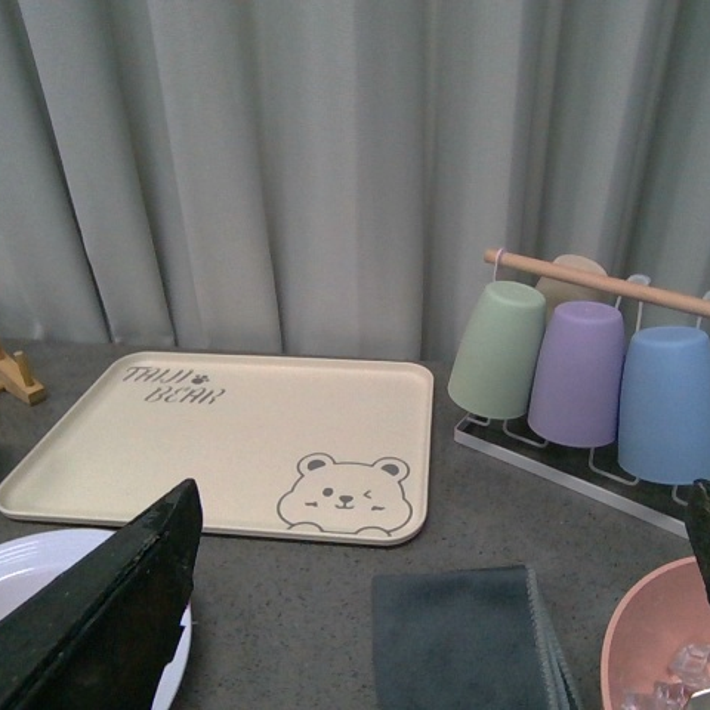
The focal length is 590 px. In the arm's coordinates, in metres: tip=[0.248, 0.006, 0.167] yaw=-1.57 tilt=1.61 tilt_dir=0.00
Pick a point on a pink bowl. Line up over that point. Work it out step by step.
Pink bowl: pixel (644, 629)
Spot straight below the gripper: below the image
Gap right in the image ~ 0.134 m
Gap up in the image ~ 0.147 m
Image right, in the arm's axes = (cos(yaw), sin(yaw)) = (cos(-1.57), sin(-1.57)) = (0.001, -1.000)
Image up, in the arm's axes = (-sin(yaw), cos(yaw)) = (1.000, 0.001)
Move = gap right * image right + gap up * image up = 0.134 * (0.001, -1.000) + 0.147 * (1.000, 0.001) = (0.147, -0.134) m
New position = tip + move = (0.248, 0.006) + (0.147, -0.134) = (0.395, -0.128) m
Distance to move = sqrt(0.147**2 + (-0.134)**2) = 0.199 m
Already lined up (within 0.02 m)? 0.199 >= 0.02, so no
